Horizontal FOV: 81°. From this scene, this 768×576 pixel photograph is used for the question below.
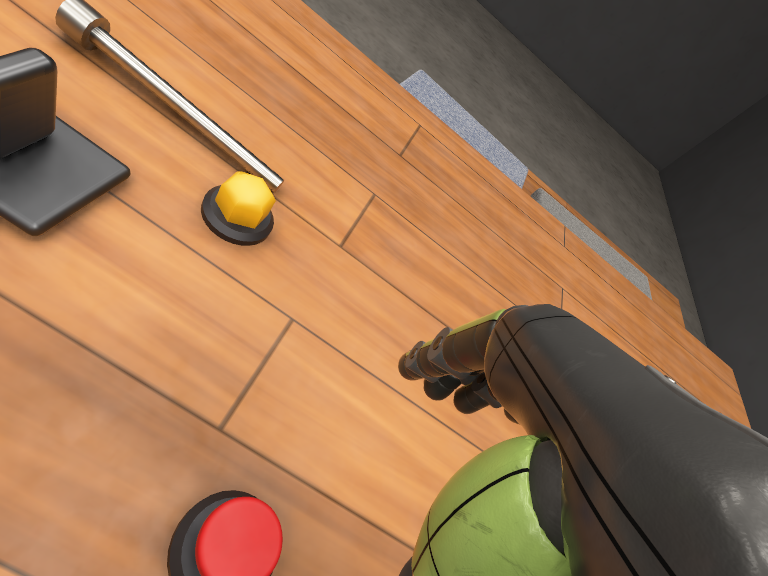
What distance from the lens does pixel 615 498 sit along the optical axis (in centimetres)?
7.1

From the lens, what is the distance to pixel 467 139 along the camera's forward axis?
138.4 cm

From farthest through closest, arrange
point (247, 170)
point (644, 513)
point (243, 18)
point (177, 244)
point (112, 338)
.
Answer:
point (243, 18) → point (247, 170) → point (177, 244) → point (112, 338) → point (644, 513)

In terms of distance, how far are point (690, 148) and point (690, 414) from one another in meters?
5.914

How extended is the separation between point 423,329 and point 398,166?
0.961 feet

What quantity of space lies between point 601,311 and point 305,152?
0.605 m

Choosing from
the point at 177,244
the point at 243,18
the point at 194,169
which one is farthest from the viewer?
the point at 243,18

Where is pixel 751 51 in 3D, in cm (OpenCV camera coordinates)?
(338.7, -218.0, 413.5)

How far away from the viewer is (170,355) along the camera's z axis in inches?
14.67

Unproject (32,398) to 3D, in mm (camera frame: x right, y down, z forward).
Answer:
(-241, 76, 308)

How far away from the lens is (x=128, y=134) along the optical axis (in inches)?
18.24

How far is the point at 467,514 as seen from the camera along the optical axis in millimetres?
93

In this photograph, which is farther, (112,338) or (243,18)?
(243,18)

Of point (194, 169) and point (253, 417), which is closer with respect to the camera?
point (253, 417)

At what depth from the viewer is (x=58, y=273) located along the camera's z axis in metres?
0.358

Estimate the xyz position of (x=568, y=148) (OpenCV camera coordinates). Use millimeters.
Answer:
(1523, -1151, 3703)

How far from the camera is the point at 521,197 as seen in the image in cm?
90.2

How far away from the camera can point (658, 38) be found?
428.5 centimetres

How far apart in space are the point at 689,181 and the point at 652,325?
4.424 m

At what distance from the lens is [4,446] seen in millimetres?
288

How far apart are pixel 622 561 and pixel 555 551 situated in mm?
21

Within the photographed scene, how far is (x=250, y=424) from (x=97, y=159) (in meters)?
0.280
